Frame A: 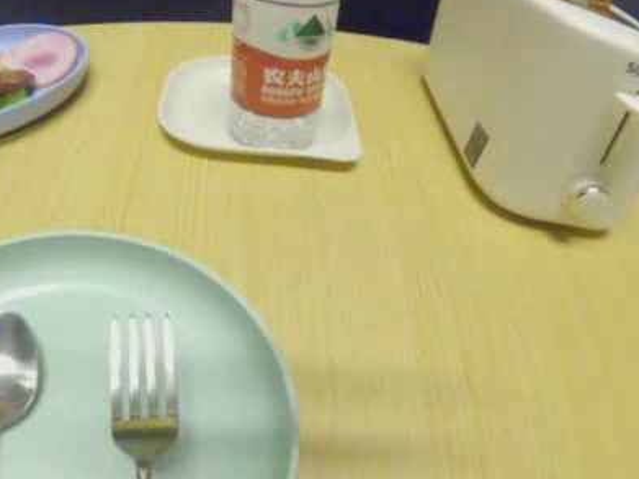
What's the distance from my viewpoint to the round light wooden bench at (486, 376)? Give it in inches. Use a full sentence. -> The distance between the lens and the round light wooden bench at (486, 376) is 10.3 in.
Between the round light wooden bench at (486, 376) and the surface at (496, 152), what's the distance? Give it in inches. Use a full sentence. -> Taking depth into account, the round light wooden bench at (486, 376) and the surface at (496, 152) are 6.5 in apart.
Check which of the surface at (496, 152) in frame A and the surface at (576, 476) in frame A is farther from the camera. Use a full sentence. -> Of the two, the surface at (496, 152) in frame A and the surface at (576, 476) in frame A, the farther is the surface at (496, 152) in frame A.
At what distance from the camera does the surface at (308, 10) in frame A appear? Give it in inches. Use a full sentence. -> The image puts the surface at (308, 10) in frame A at a depth of 10.8 in.
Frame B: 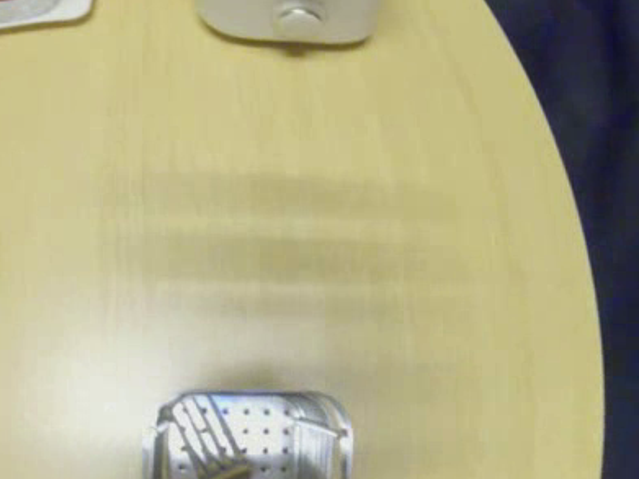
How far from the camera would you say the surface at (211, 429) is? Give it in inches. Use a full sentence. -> The camera is separated from the surface at (211, 429) by 9.7 in.
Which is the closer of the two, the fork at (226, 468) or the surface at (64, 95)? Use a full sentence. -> Weighing the fork at (226, 468) against the surface at (64, 95) for camera distance, the nearer is the fork at (226, 468).
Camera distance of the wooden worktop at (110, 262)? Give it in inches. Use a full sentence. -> The distance between the lens and the wooden worktop at (110, 262) is 11.2 in.
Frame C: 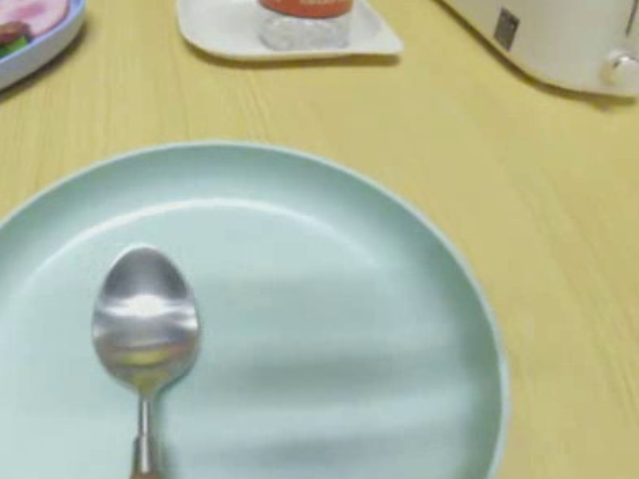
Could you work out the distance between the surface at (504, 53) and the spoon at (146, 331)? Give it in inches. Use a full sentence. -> The surface at (504, 53) and the spoon at (146, 331) sit about 13.1 in from each other.
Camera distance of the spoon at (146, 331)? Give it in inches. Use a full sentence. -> From the viewpoint of this photo, the spoon at (146, 331) is 6.9 in away.
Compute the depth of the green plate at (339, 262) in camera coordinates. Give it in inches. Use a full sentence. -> The distance from the camera to the green plate at (339, 262) is 8.4 in.
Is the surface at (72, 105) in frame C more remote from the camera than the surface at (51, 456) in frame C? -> Yes.
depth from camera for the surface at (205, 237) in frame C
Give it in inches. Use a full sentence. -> Looking through the camera, the surface at (205, 237) in frame C is about 8.5 in away.
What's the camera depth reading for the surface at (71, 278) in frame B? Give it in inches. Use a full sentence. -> Relative to the camera, the surface at (71, 278) in frame B sits at a depth of 10.8 in.
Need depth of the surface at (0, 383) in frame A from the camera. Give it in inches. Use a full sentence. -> From the lens, the surface at (0, 383) in frame A is about 7.5 in away.
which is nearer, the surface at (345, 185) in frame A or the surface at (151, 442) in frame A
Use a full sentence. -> Comparing the surface at (345, 185) in frame A and the surface at (151, 442) in frame A, the smaller distance from the camera belongs to the surface at (151, 442) in frame A.
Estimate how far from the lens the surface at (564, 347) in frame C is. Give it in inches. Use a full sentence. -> As far as I can tell, the surface at (564, 347) in frame C is 8.2 in from the camera.
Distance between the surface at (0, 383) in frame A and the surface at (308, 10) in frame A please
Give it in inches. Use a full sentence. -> From the surface at (0, 383) in frame A to the surface at (308, 10) in frame A it is 10.8 in.
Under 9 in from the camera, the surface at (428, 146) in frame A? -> No.
